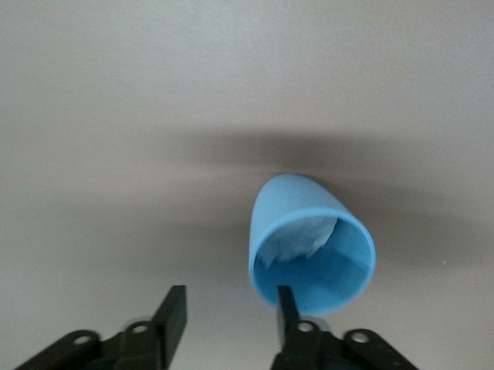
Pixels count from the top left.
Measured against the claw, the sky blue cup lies right.
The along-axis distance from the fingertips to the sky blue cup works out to 66 mm.
